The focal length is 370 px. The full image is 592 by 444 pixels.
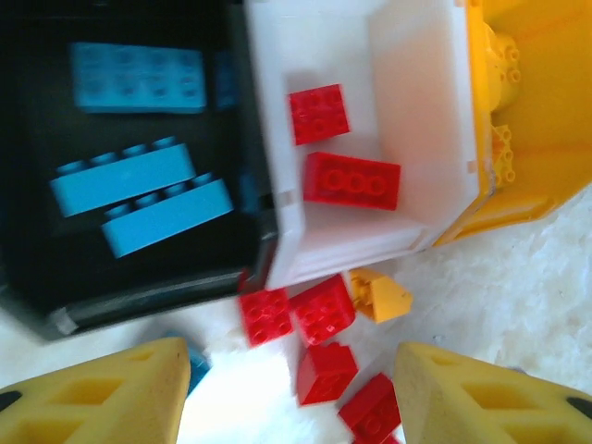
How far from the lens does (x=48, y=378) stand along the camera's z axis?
0.069 m

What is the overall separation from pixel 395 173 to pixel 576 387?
1.101ft

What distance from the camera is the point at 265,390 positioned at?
0.853 feet

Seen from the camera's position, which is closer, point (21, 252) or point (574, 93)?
point (21, 252)

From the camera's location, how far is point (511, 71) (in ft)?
0.918

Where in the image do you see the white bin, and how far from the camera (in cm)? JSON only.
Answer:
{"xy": [408, 111], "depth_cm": 23.7}

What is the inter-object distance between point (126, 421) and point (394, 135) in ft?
0.782

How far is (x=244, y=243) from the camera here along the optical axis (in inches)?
8.11

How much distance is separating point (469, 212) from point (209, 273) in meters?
0.160

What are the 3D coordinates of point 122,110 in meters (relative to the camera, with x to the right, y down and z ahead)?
(-0.094, -0.064, 0.202)

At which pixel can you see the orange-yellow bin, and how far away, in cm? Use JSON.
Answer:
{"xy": [546, 111], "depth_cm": 27.3}

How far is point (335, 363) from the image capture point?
243 millimetres

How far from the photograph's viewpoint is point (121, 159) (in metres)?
0.192

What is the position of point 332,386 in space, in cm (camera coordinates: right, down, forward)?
(3.0, 11.4, 25.7)

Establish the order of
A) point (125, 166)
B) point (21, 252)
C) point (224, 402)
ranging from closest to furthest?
1. point (21, 252)
2. point (125, 166)
3. point (224, 402)

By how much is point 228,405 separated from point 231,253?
11.3 centimetres

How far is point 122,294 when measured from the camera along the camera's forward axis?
18.2 cm

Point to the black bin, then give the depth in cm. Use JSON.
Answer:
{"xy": [139, 297], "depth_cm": 18.5}

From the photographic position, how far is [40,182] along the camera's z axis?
0.195 meters

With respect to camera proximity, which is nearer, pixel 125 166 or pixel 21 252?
pixel 21 252
